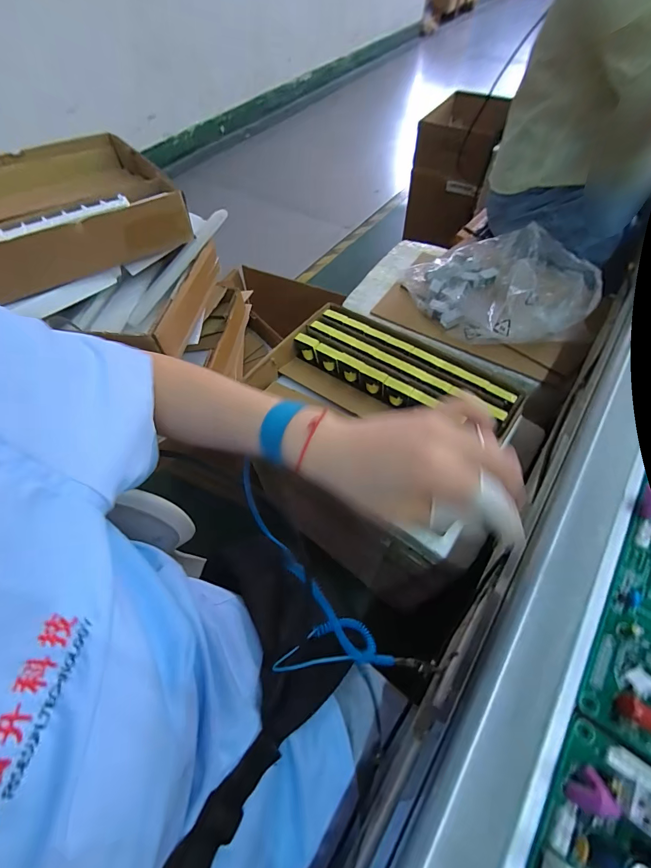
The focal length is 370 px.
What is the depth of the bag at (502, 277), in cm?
69.9
